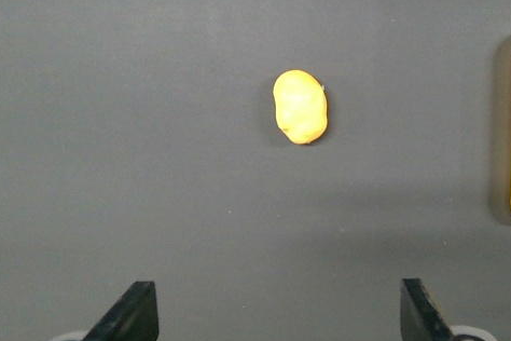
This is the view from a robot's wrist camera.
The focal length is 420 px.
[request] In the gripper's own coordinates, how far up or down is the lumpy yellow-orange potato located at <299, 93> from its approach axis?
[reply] up: 100mm
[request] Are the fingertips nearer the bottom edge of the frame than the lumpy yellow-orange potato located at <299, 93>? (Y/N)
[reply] Y
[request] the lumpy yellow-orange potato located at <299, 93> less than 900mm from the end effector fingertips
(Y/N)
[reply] Y
